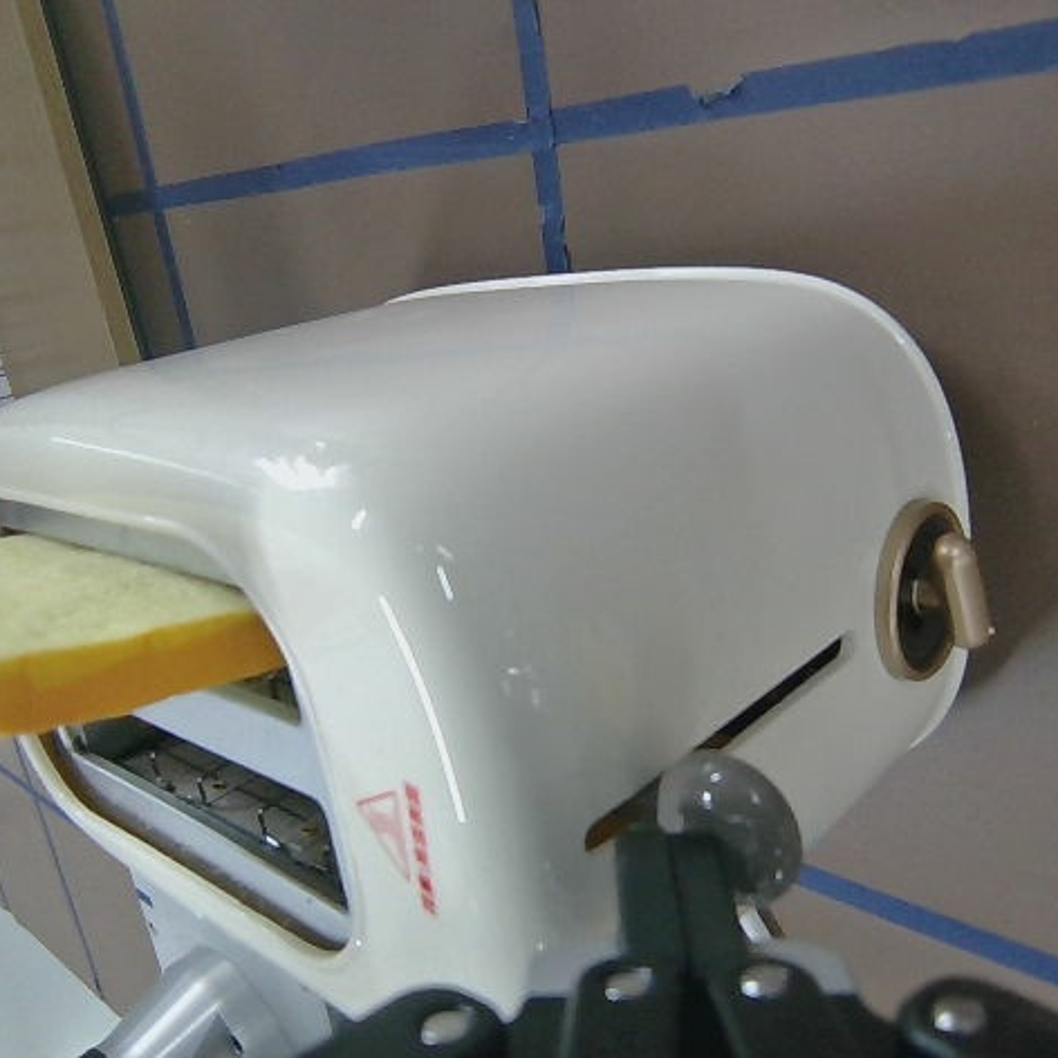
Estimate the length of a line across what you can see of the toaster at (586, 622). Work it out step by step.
True size ~ 25.3 cm
Endpoints: (30, 763), (967, 526)
Size in the image = sqrt((967 - 30)**2 + (763 - 526)**2) = 967 px
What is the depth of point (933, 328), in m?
0.249
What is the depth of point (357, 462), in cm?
16.1
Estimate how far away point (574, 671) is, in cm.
15.7
